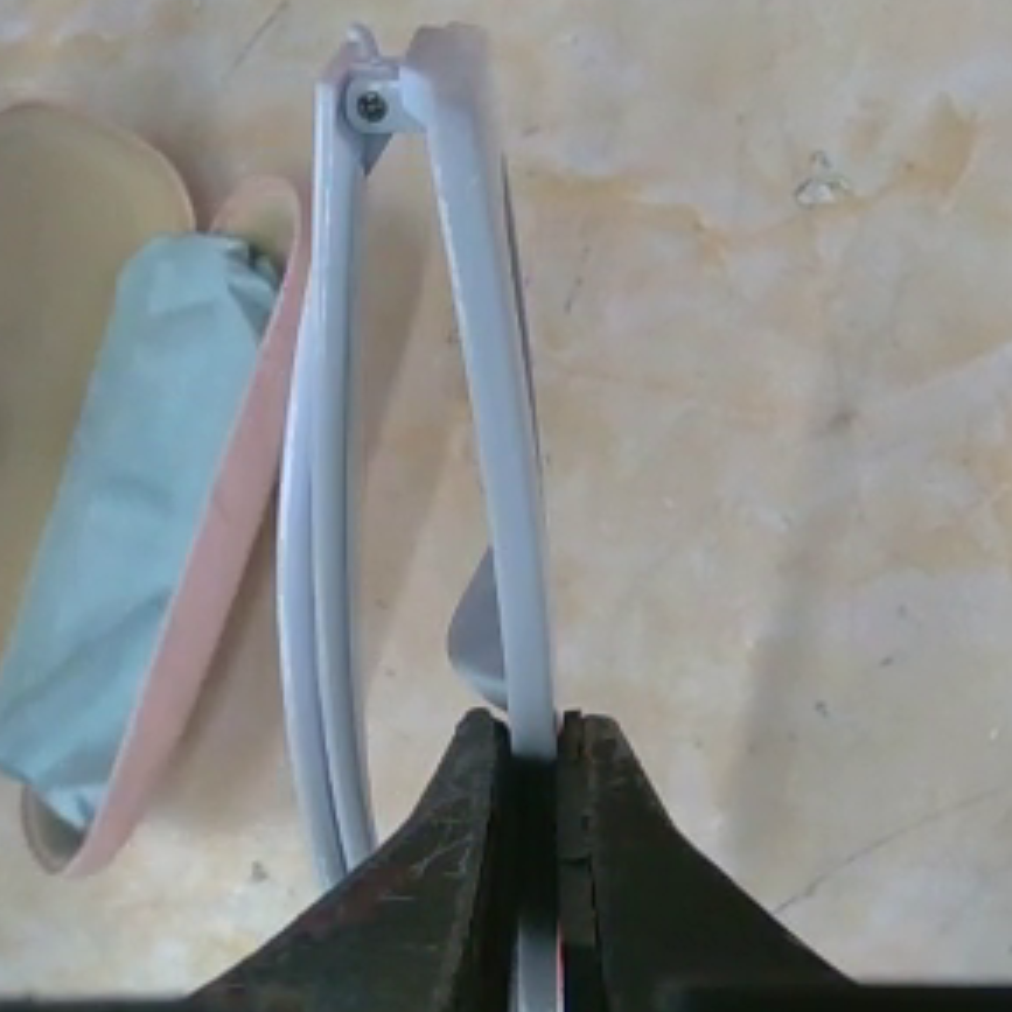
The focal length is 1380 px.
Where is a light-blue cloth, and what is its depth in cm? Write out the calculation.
Position in the image: (190, 313)
Edge pixels: (37, 792), (213, 239)
Apparent size = √((213 - 37)² + (792 - 239)²) = 580 px
Real size ≈ 13.4 cm
Distance from the camera = focal length · real size / apparent size = 1380 · 13.4 / 580 = 31.9 cm
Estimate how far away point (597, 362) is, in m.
0.308
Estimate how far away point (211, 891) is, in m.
0.328
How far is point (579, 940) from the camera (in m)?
0.088
